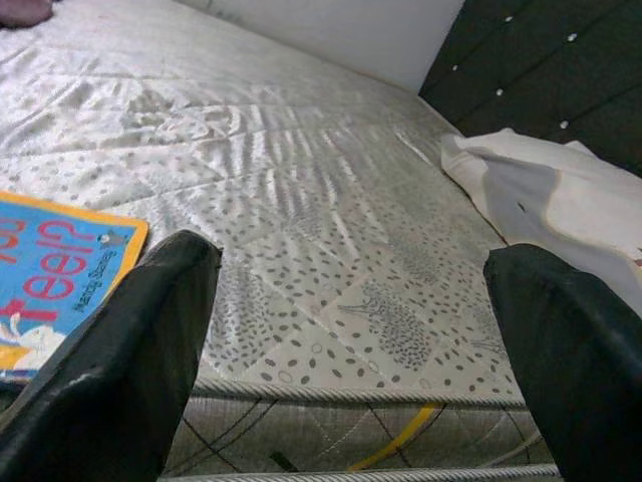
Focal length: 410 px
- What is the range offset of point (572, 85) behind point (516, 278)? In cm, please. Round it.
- 91 cm more distance.
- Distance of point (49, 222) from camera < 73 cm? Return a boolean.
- true
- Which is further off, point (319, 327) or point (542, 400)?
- Point (319, 327) lies farther out.
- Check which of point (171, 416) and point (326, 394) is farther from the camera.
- It's point (326, 394).
